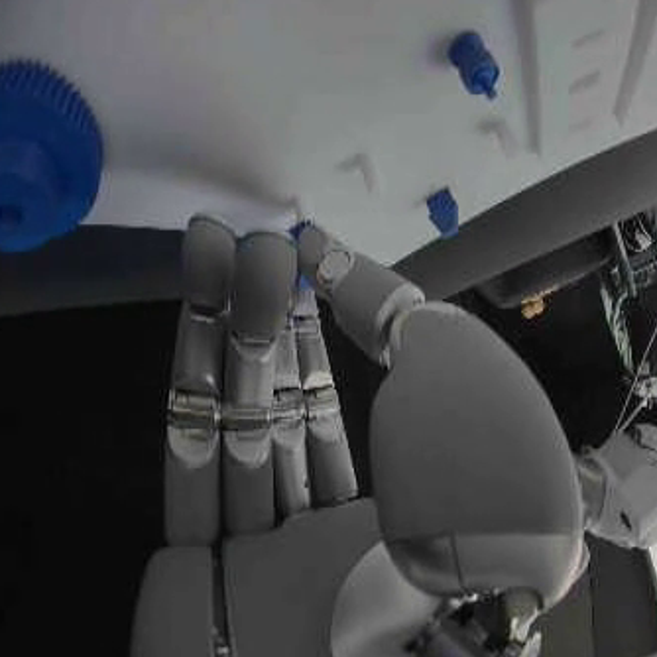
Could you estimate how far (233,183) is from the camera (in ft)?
0.369

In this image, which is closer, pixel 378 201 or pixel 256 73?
pixel 256 73

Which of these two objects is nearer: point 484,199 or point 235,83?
point 235,83

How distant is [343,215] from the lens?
164 mm

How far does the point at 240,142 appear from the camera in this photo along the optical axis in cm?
9.4

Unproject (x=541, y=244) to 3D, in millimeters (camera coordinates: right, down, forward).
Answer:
(387, -132, 383)

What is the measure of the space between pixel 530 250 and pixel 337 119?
1.592 feet

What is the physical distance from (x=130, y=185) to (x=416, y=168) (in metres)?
0.140

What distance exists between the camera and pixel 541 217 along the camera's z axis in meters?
0.254

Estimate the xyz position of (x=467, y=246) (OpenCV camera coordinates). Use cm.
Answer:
(17.3, -8.5, 30.2)

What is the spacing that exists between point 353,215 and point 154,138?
121 millimetres

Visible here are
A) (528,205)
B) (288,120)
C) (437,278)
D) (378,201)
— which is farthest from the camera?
(437,278)

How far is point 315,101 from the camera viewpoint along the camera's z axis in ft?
0.283

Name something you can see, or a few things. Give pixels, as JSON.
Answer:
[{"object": "blue gear", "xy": [20, 156]}]

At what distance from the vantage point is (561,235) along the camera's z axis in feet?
1.123

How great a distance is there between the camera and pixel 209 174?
102mm

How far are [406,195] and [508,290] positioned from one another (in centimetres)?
117.3

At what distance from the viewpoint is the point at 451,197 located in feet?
0.519
